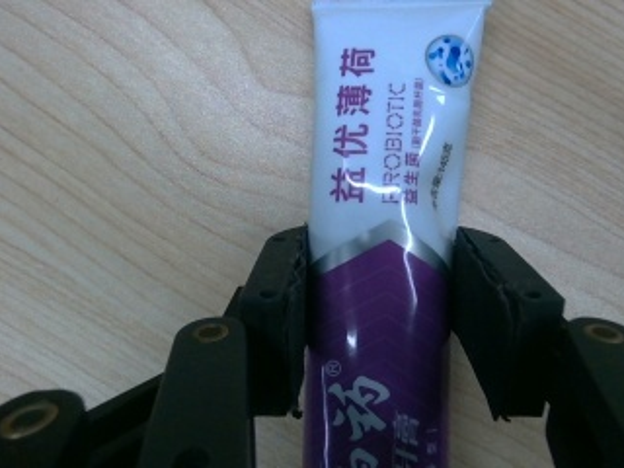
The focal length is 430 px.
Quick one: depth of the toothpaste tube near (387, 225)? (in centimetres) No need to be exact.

8

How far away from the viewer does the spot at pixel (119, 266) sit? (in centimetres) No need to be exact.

12

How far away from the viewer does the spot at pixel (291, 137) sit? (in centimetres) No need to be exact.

12

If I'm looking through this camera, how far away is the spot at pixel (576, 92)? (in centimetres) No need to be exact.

11

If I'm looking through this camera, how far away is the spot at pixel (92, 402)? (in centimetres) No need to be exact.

12

